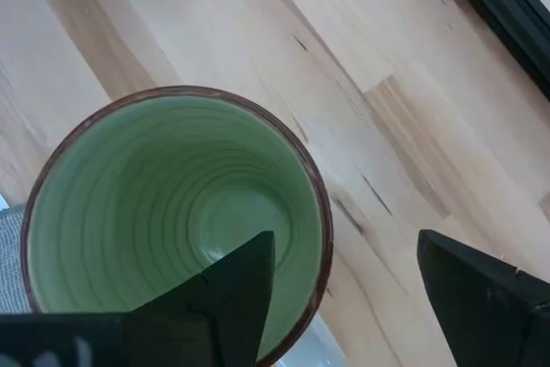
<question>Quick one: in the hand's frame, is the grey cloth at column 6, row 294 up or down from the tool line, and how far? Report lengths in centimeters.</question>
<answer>6.0 cm down</answer>
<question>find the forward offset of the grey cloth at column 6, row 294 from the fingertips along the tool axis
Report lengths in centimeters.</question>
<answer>4.8 cm</answer>
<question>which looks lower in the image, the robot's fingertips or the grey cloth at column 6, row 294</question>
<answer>The grey cloth at column 6, row 294</answer>
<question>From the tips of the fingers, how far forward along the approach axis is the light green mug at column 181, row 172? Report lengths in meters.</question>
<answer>0.044 m</answer>
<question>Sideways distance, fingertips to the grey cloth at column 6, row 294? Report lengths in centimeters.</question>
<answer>17.5 cm to the left</answer>
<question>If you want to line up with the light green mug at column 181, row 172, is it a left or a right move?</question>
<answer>Left</answer>
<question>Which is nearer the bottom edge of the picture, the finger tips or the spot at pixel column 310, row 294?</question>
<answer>The spot at pixel column 310, row 294</answer>
